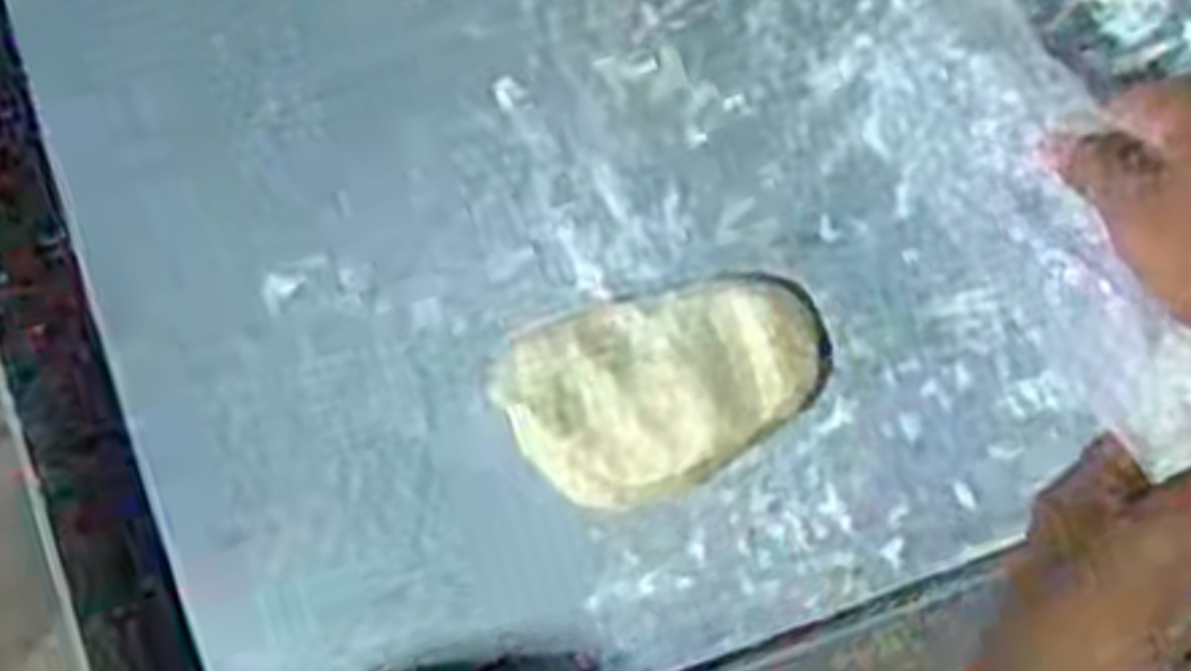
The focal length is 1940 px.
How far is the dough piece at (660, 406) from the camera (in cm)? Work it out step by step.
Endpoints: (513, 440), (827, 334)
Actual size ≈ 11.4 cm
Apparent size = √((827 − 513)² + (440 − 334)²) = 331 px
Distance from the camera = focal length × actual size / apparent size = 1940 × 11.4 / 331 = 66.8 cm
